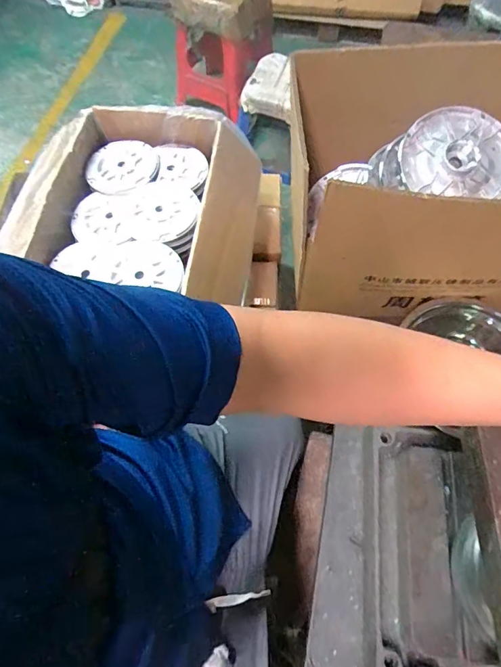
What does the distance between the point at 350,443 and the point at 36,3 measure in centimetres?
270.9

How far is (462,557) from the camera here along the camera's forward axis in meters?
0.53

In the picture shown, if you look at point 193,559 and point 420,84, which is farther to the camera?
point 420,84

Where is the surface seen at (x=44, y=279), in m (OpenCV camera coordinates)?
(-0.116, -0.030, 0.243)

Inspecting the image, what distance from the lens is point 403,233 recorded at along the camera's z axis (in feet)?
1.86

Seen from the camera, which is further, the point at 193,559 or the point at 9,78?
the point at 9,78

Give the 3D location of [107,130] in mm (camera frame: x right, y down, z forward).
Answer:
(-274, -389, 827)

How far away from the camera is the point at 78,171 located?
0.81 metres

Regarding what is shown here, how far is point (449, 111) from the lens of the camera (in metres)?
0.53

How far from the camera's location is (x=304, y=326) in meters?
0.32

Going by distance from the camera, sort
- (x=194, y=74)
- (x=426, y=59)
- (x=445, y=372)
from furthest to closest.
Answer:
(x=194, y=74)
(x=426, y=59)
(x=445, y=372)

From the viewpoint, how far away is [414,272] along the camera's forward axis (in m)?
0.63

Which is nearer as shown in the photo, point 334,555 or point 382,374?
point 382,374

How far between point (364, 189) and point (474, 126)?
0.17 meters

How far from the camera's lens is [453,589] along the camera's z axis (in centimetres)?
52.7

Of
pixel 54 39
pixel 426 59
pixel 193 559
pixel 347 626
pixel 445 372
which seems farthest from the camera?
pixel 54 39

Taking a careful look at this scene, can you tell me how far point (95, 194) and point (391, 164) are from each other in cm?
52.2

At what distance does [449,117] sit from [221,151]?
0.41m

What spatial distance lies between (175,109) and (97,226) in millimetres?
271

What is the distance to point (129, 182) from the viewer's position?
806 millimetres

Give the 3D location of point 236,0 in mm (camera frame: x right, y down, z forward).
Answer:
(-49, -1188, 1535)

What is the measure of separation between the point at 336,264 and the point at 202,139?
1.338 feet

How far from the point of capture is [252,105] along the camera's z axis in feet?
5.12
